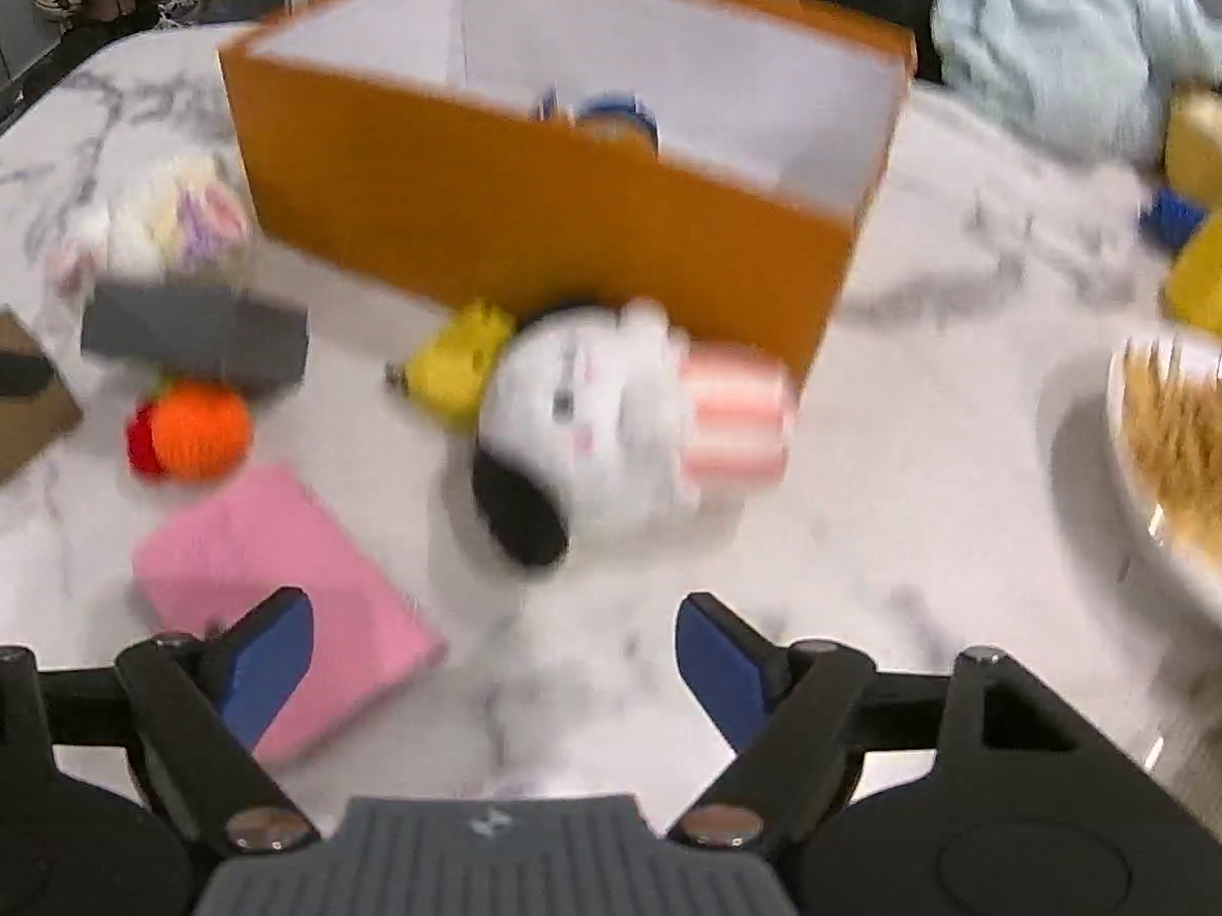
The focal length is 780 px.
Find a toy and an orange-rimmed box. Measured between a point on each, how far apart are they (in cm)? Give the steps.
Toy: pixel (611, 425), depth ≈ 24.4 cm
Orange-rimmed box: pixel (398, 155), depth ≈ 30.6 cm
Offset across the image ≈ 13.5 cm
Depth offset = 30.6 − 24.4 = 6.2 cm
Distance = √(offset across the image² + depth offset²) = √(13.5² + 6.2²) = 14.9 cm
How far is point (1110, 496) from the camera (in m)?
0.29
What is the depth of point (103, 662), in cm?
25.4
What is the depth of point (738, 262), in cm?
25.5
